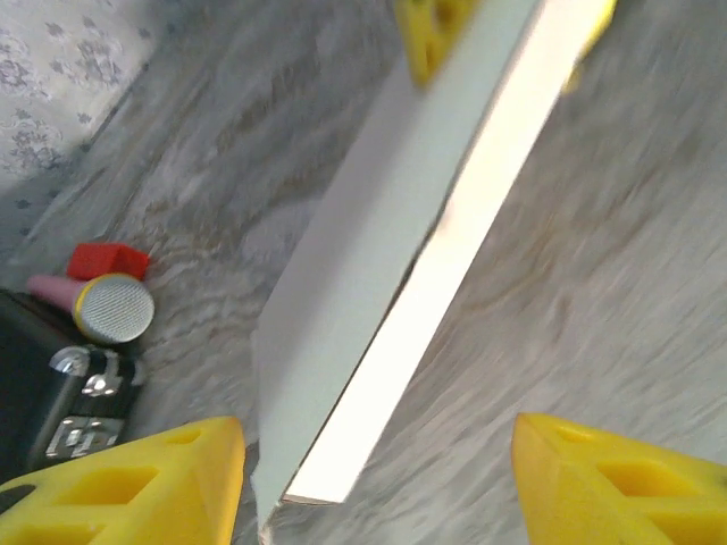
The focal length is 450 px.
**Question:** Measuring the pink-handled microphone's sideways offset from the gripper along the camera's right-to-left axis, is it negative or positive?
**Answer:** positive

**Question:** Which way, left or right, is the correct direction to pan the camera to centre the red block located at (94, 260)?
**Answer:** left

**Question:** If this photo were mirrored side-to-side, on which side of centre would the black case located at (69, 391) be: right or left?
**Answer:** right

